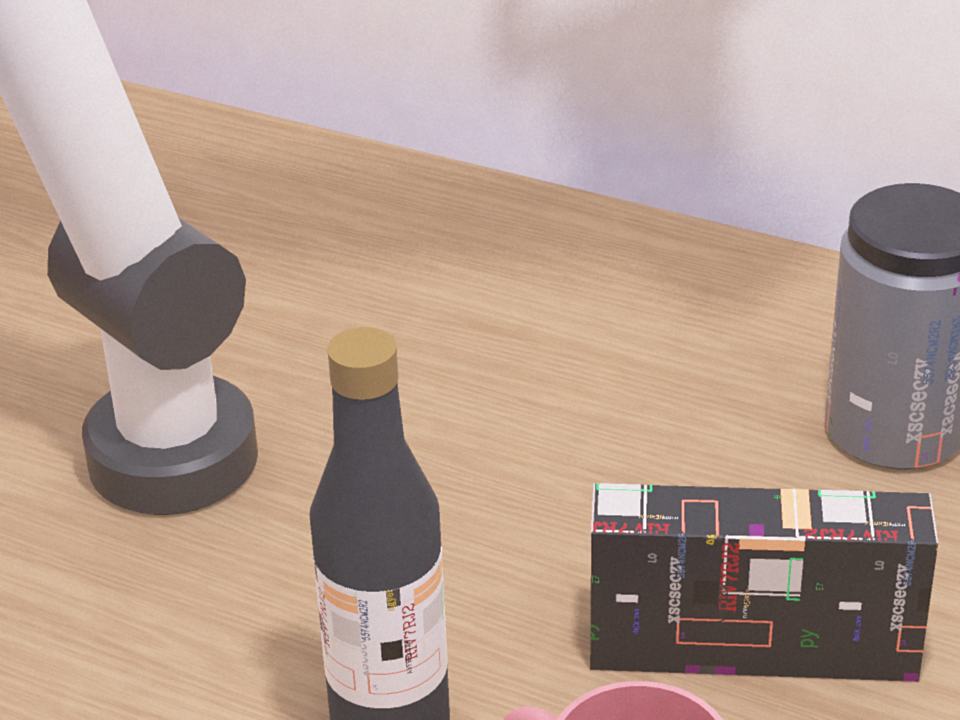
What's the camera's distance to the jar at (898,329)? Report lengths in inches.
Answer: about 43.6 in
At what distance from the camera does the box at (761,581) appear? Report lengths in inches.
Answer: about 39.4 in
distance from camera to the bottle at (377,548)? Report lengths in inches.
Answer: about 36.1 in
